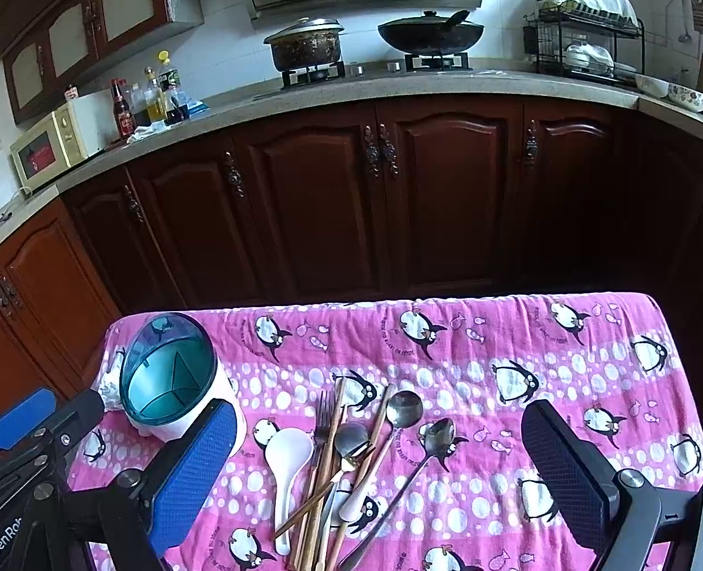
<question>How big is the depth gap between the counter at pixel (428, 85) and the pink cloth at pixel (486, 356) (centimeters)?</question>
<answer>37.8 centimetres</answer>
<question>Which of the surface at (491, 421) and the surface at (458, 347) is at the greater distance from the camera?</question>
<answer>the surface at (458, 347)</answer>
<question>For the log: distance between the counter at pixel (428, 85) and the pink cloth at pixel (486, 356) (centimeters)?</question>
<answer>69.8 centimetres</answer>
